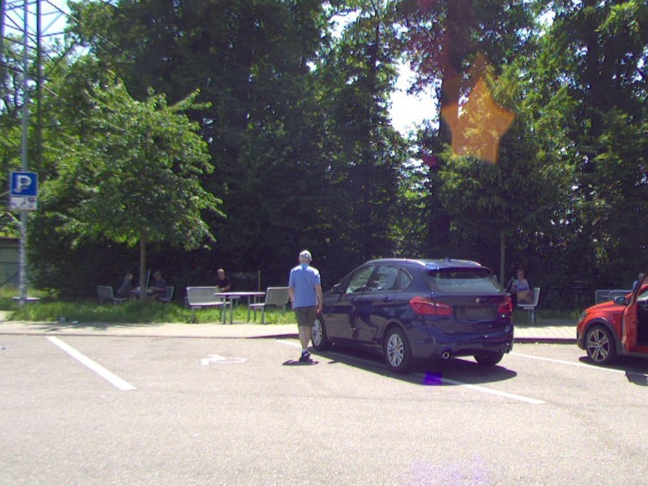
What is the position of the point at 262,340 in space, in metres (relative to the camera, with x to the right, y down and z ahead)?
(-1.13, 1.79, 12.99)

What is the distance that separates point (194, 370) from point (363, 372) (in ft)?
7.74

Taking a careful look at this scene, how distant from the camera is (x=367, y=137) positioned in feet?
87.0

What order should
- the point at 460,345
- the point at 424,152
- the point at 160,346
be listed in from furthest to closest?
the point at 424,152 > the point at 160,346 > the point at 460,345

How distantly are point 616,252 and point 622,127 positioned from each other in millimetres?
4636

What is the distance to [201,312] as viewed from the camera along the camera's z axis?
20181 millimetres

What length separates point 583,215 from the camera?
2434cm

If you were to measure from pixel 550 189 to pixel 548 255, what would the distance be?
9210mm

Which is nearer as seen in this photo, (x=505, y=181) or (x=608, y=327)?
(x=608, y=327)

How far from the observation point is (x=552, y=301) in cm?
2400

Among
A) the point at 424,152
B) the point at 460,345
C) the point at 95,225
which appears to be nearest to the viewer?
the point at 460,345

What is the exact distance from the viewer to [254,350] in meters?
11.8

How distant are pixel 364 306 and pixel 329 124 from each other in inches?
733

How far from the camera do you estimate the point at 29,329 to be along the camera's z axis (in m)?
15.7

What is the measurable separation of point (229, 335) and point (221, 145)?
50.2ft

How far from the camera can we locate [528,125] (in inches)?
703

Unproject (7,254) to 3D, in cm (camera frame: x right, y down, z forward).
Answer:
(-1777, 70, 4128)

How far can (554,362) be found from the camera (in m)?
9.77

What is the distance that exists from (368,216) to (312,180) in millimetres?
3223

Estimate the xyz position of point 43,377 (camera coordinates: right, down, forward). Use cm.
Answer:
(-352, 167, 914)

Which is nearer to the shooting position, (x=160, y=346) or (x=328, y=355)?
(x=328, y=355)

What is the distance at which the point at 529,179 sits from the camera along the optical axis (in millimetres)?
17072

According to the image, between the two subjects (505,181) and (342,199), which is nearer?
(505,181)
